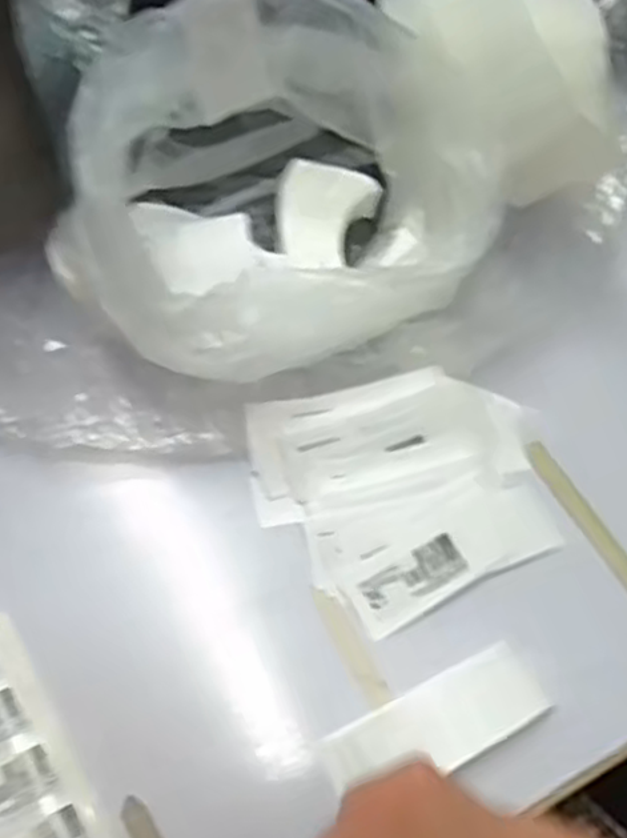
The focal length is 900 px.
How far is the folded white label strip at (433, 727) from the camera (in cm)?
35.3
